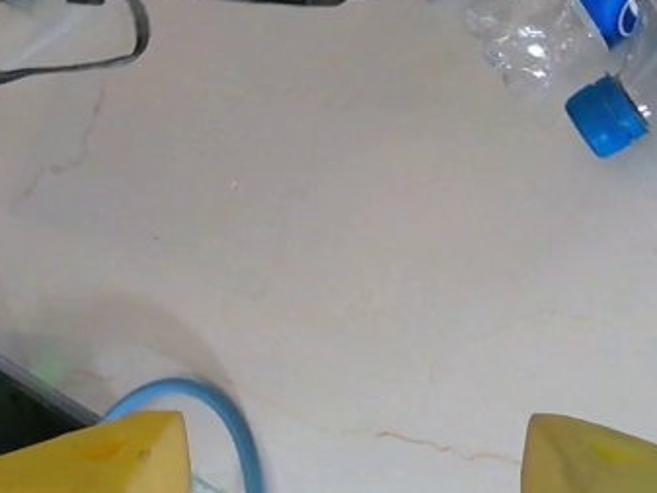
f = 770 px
Between the blue cap at pixel x=603, y=110 and the image centre, which has the smaller pixel x-coordinate, the object or the centre? -> the centre
After mirroring the image left-to-right, on which side of the gripper, right or left, would the blue cap at pixel x=603, y=110 sit? -> left
